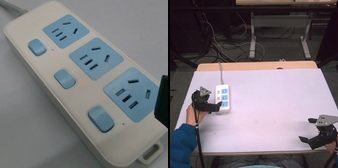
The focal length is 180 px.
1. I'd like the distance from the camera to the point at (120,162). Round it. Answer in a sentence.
The point at (120,162) lies at roughly 12 centimeters from the camera.
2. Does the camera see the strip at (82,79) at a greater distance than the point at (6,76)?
no
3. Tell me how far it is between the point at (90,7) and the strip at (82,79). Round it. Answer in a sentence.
The distance from the point at (90,7) to the strip at (82,79) is 13 centimeters.
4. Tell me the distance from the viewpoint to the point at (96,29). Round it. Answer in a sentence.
The estimated depth of the point at (96,29) from the camera is 21 centimeters.
